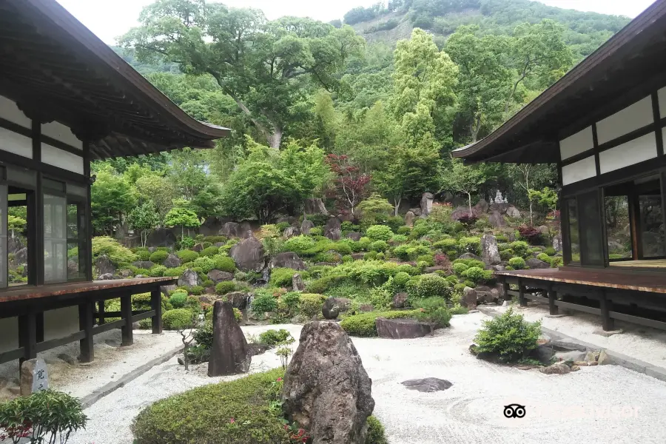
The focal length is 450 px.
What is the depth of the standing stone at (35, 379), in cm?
466.8
